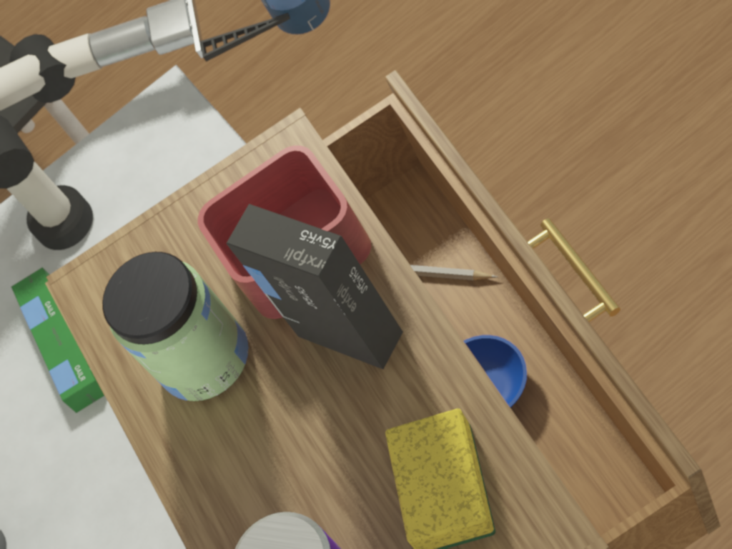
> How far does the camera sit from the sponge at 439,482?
1.24 m
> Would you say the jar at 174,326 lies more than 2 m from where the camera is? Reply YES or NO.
NO
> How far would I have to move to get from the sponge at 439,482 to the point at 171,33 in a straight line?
0.92 m
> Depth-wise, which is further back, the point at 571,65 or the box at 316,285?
The point at 571,65
